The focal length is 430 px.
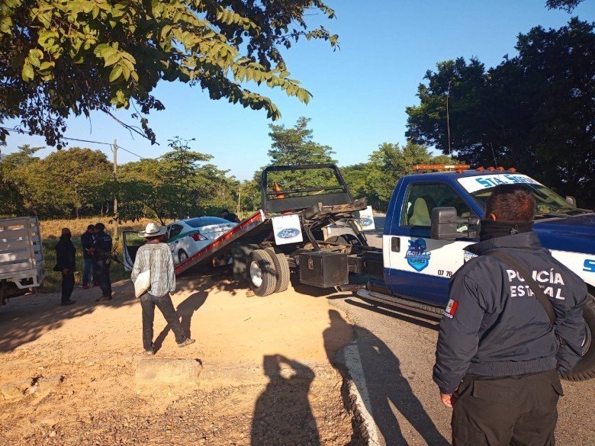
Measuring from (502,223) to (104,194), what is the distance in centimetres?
1488

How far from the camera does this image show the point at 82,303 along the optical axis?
29.8 feet

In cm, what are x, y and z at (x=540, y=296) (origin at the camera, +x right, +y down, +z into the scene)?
(109, 33, 193)

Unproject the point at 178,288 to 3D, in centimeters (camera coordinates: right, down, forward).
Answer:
(-265, 146, 964)

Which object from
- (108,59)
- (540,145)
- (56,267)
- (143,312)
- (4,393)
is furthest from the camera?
(540,145)

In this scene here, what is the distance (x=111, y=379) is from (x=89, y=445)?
127cm

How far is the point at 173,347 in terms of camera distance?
18.5 feet

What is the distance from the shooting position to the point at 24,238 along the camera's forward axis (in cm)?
814

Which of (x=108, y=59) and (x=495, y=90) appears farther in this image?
(x=495, y=90)

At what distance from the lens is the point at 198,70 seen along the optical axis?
16.8 feet

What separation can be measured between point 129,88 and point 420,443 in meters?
3.83

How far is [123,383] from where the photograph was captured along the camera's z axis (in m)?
4.62

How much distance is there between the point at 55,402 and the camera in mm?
4312

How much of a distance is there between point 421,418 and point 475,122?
17100 mm

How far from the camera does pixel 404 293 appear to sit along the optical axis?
539 cm

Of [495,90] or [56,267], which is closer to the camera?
[56,267]

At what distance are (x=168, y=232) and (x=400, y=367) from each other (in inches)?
386

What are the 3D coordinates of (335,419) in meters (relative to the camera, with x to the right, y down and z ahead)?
(0.32, 1.67, 3.67)

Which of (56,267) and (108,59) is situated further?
(56,267)

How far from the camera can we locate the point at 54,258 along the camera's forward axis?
60.3 feet

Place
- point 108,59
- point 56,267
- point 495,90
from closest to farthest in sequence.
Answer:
point 108,59
point 56,267
point 495,90

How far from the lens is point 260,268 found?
7777 millimetres

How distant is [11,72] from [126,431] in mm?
4972
